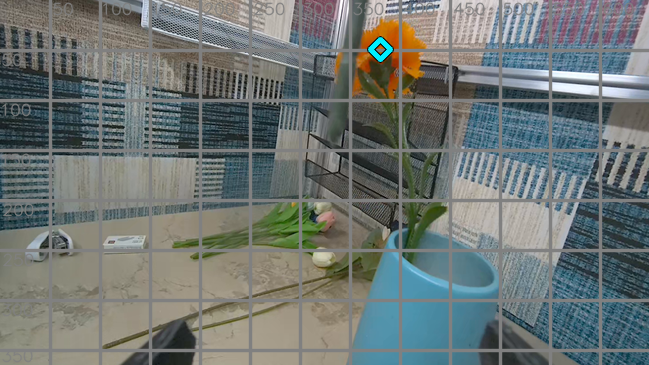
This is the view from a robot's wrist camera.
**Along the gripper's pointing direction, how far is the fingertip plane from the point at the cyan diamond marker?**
19.2 cm

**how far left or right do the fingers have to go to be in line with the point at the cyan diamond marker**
3.8 cm to the right

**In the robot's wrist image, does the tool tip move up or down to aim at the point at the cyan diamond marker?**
up

